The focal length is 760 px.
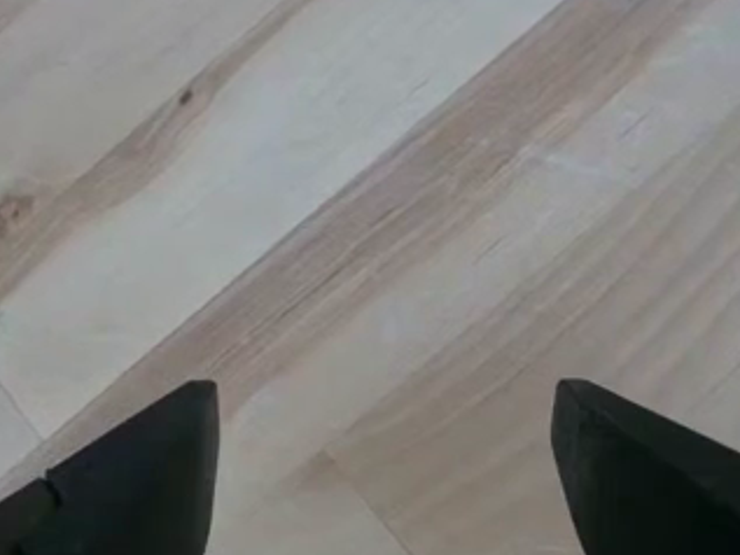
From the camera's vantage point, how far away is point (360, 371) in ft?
0.620

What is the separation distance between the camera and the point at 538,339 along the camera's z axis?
7.37 inches

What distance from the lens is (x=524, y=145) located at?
0.190m

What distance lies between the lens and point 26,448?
192mm

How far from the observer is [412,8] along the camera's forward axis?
19.4 cm

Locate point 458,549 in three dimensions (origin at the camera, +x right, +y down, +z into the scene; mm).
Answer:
(21, 66, 185)

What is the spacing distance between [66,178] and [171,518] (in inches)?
5.49

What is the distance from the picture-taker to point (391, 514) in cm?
18.6

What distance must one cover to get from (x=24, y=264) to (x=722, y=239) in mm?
177

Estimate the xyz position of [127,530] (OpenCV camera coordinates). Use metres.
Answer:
(-0.023, 0.024, 0.069)

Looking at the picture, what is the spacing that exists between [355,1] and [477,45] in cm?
3.3

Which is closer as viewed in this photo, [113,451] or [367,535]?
[113,451]

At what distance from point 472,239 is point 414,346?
30 mm

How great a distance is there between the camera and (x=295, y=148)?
0.193m

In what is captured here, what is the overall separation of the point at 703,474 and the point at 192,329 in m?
0.140

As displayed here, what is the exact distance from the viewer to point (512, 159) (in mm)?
190

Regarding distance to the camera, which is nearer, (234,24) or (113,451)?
(113,451)

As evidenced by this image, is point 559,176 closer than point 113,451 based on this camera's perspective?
No

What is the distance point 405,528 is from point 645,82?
124 mm

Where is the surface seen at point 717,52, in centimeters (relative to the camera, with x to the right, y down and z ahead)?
(8.4, -5.5, 18.9)

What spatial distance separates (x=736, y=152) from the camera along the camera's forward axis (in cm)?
18.7
